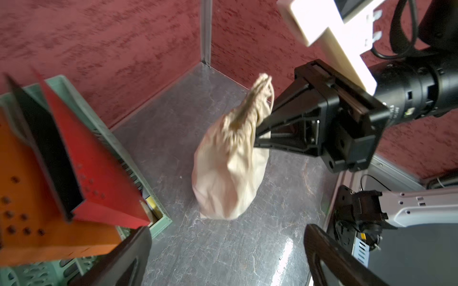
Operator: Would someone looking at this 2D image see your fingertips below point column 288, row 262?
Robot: No.
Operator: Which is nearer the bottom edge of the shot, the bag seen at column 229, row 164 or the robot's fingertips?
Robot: The robot's fingertips.
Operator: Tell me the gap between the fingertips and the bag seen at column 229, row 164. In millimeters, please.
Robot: 59 mm.
